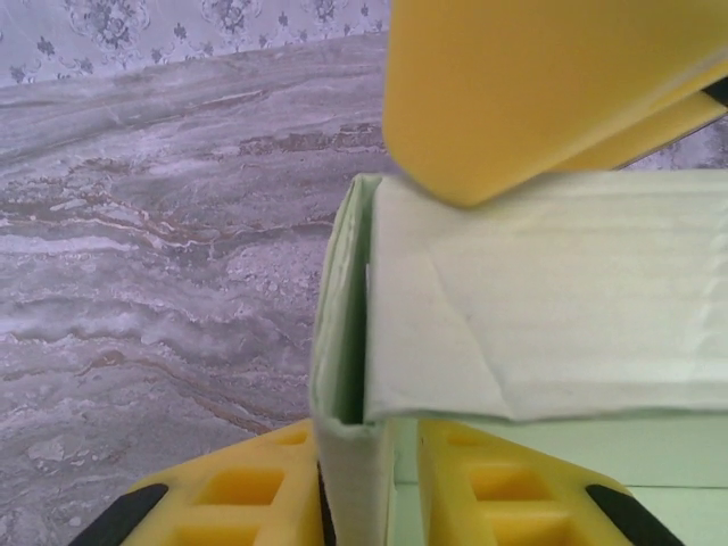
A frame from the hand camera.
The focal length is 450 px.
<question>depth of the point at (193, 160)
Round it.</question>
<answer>27 cm</answer>
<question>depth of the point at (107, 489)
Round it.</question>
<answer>12 cm</answer>
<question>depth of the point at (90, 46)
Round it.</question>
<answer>40 cm</answer>
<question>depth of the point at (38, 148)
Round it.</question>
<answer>27 cm</answer>
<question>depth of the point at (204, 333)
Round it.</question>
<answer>17 cm</answer>
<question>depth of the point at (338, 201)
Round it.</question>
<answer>24 cm</answer>
